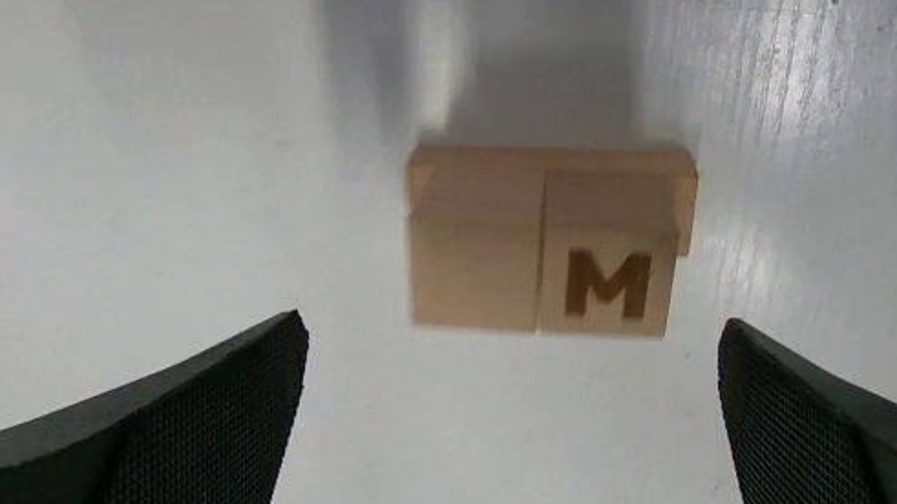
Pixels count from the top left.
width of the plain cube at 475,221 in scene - 1.1 in.
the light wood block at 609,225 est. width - 1.2 in.
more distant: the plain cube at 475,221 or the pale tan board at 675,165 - The pale tan board.
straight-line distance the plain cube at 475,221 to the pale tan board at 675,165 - 2.3 in.
